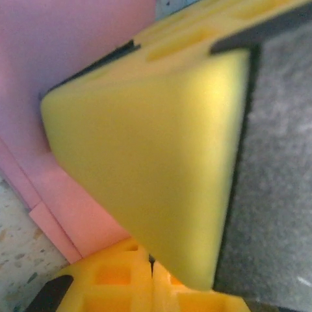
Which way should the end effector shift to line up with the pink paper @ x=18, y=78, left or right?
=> My answer: left.
